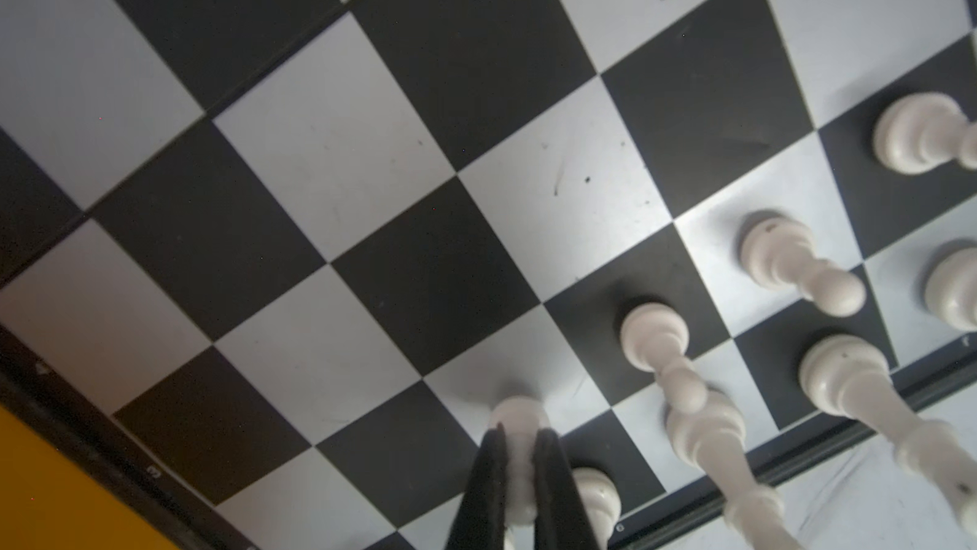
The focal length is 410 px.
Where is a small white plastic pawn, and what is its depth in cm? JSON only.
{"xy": [656, 335], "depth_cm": 9.6}
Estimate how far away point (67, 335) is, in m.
0.10
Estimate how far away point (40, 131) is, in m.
0.08
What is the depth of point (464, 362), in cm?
10.4
